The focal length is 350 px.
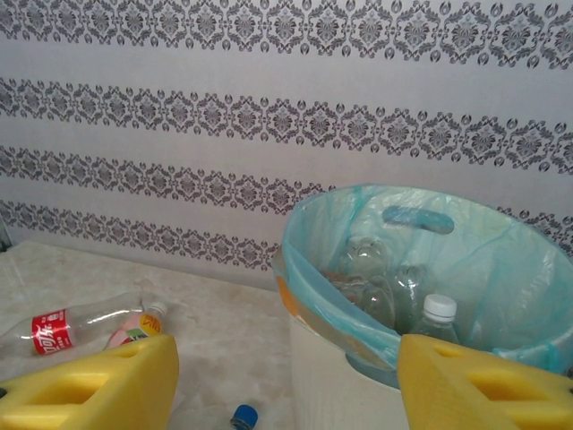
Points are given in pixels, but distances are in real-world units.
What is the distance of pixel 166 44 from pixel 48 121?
0.304 m

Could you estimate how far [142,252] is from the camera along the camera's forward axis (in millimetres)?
768

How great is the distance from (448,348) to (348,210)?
0.364m

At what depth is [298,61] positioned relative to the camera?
0.513 meters

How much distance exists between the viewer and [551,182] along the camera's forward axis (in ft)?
1.663

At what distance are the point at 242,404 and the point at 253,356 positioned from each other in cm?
8.4

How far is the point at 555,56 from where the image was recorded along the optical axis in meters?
0.437

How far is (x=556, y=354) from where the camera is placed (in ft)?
0.766

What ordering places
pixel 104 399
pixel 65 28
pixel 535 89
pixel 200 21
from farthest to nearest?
1. pixel 65 28
2. pixel 200 21
3. pixel 535 89
4. pixel 104 399

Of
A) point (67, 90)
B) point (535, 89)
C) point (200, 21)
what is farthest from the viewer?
point (67, 90)

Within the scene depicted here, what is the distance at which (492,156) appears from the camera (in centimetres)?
51.0

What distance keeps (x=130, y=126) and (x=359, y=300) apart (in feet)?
1.727

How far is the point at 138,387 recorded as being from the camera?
0.233ft

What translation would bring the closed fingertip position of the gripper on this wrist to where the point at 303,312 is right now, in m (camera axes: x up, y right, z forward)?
(-0.040, 0.013, 0.191)

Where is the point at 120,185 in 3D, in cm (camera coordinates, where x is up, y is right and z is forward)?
(6.5, -33.1, 69.8)

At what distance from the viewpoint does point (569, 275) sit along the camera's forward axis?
0.995 ft

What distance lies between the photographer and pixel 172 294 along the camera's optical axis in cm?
69.4

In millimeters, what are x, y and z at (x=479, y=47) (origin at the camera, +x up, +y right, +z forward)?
(221, 250, 452)

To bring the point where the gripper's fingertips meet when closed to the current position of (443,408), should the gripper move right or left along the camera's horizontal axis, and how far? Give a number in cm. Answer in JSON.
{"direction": "right", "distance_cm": 3.0}

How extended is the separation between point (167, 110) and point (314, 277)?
0.450 meters

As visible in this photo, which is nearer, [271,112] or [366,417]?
[366,417]

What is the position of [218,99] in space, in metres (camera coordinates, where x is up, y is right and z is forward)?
(0.192, -0.111, 0.568)

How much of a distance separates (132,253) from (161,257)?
73 millimetres

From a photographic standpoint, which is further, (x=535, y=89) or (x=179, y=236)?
(x=179, y=236)

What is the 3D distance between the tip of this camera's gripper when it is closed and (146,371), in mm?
36

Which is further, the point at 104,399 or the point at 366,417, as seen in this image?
the point at 366,417

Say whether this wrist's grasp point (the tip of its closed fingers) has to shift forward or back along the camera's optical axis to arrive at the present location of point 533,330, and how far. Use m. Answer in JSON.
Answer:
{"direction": "forward", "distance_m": 0.214}
